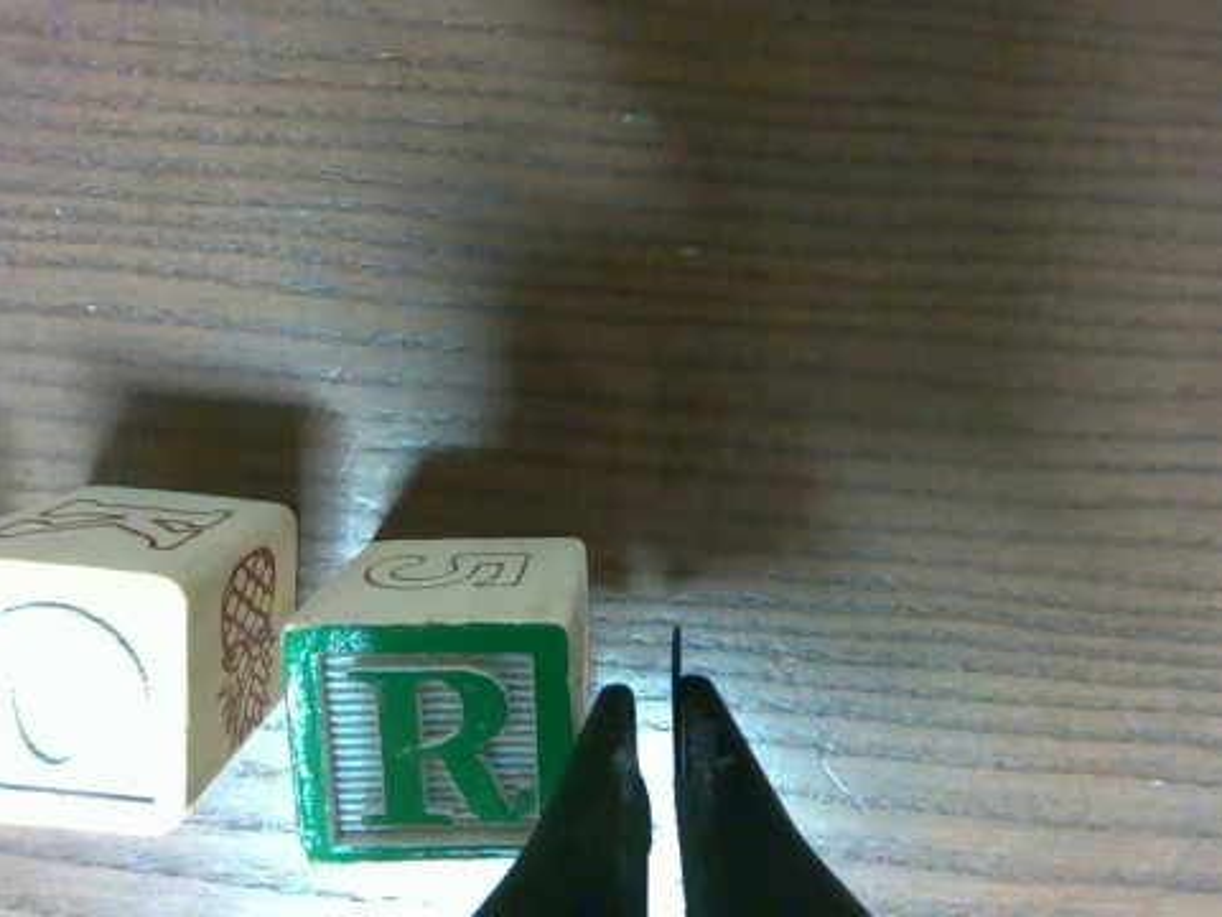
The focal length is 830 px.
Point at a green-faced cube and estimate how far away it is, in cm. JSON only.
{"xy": [434, 648], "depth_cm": 8.6}
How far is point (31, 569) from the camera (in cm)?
8.3
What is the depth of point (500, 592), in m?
0.094
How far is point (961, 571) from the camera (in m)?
0.115
